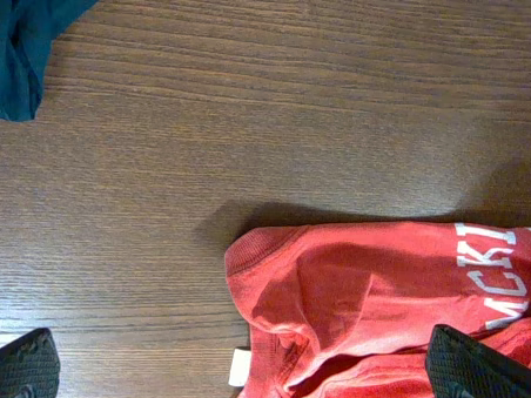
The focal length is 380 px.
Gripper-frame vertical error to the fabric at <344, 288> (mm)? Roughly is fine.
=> The TCP, moving up or down in the end effector's frame to center on the fabric at <344, 288>, needs to go 77 millimeters down.
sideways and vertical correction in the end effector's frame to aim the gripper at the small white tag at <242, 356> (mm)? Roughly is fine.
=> Go 2 millimeters to the left and 151 millimeters down.
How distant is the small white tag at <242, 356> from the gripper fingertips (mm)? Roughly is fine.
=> Close to 205 millimeters.
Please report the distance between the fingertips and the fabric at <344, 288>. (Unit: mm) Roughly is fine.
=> 159 millimeters away.
